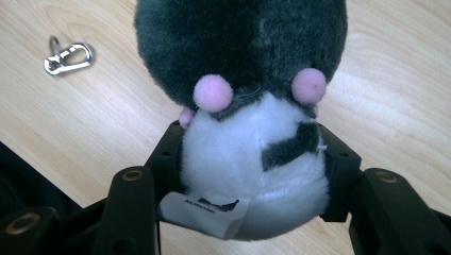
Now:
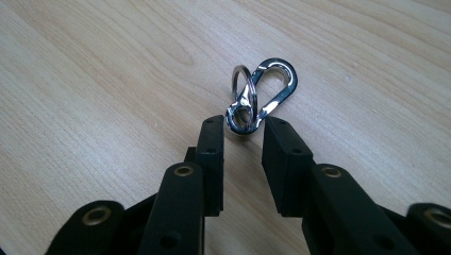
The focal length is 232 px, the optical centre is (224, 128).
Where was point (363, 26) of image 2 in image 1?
hidden
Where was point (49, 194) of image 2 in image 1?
[97, 179]
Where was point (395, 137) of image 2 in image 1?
hidden
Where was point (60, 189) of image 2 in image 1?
[102, 177]
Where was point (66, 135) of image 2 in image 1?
[99, 148]
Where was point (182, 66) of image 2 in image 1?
[159, 104]
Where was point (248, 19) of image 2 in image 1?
hidden
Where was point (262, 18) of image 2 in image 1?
hidden
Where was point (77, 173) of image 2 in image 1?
[109, 168]
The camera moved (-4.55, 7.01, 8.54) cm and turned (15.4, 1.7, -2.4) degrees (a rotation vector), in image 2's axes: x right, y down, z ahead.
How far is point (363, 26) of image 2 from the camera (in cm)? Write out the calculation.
Match in image 1: hidden, so can't triangulate
Estimated depth ~ 13.3 cm
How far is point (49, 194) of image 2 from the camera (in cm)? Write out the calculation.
Match in image 1: (97, 179)
Lens distortion: small
Corrected for the turn = (97, 179) rotated by (-15.4, -1.7, 2.4) degrees = (71, 245)
Parallax in y = 245 - 194 = 51 px
Pixels from centre = 245 - 128 = 117 px
Depth = (focal length * move down - pixels from centre * move ahead) / parallax = (232 * 7.01 - 117 * 8.54) / 51 = (1626.32 - 999.18) / 51 = 627.14 / 51 = 12.3 cm
